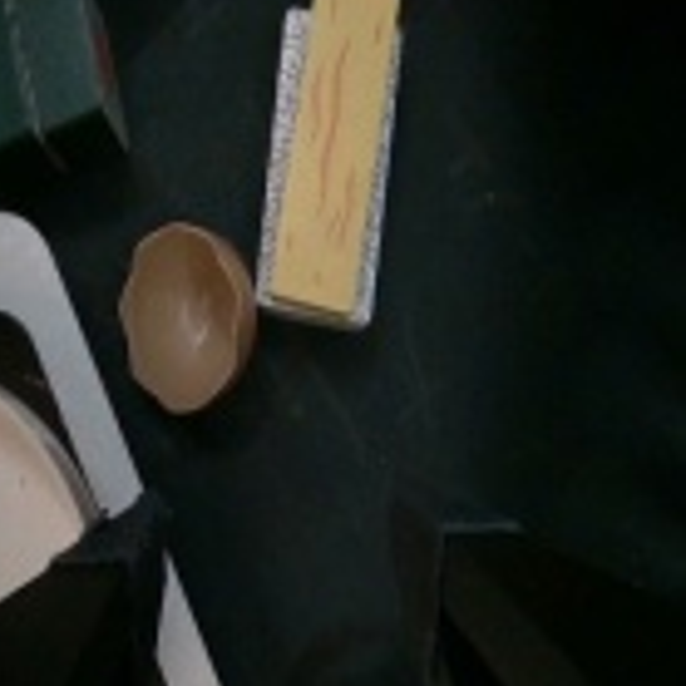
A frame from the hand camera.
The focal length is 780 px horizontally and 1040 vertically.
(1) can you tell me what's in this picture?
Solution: a dark surface seen from above with a brown wavy-edged bowl, a yellow bar with red streaks on a speckled white base, a green boxy thing, part of a white object with a pale rounded piece, and dark gripper fingers at the bottom.
(2) Need depth of pixel x=264, y=61 from the camera. Reply in plain English.
Solution: The camera is 27.0 centimeters from pixel x=264, y=61.
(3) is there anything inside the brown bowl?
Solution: no, it looks empty.
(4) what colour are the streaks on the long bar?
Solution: they're a reddish orange.
(5) Find the depth of pixel x=37, y=614. Reply in plain English.
Solution: 9.4 centimeters or so.
(6) Compute the norm of the vector from pixel x=624, y=441 to the small brown bowl at x=190, y=308. Reply in plain English.
Solution: 14.7 centimeters or so.
